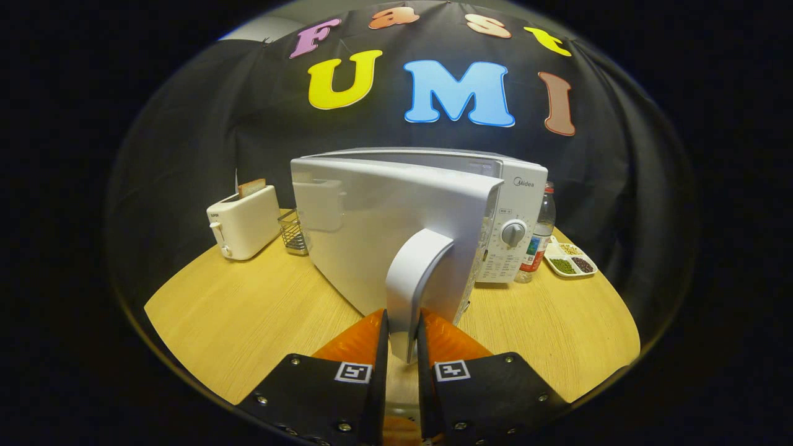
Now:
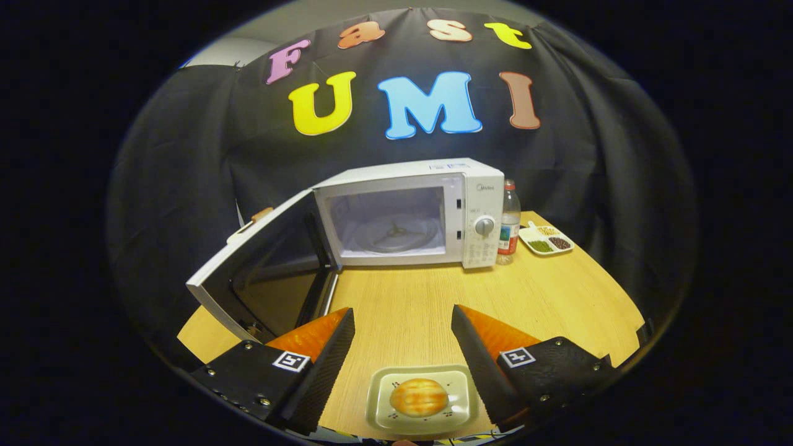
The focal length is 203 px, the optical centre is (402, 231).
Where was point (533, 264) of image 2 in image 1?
[553, 285]
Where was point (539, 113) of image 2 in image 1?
[575, 120]
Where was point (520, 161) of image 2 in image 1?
[549, 167]
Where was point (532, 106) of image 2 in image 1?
[569, 112]
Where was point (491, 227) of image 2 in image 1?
[521, 235]
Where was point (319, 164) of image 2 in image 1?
[327, 140]
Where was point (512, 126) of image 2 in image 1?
[546, 128]
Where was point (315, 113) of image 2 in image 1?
[332, 87]
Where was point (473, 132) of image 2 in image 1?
[504, 127]
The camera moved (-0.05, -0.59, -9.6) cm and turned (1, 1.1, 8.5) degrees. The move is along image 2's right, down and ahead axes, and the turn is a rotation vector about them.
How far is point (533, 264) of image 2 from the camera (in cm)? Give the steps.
Same point in image 1: (553, 285)
Lens distortion: too large to triangulate
Estimated depth ≈ 40.8 cm
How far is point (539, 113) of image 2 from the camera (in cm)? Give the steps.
Same point in image 1: (575, 120)
Lens distortion: too large to triangulate
Estimated depth ≈ 50.3 cm
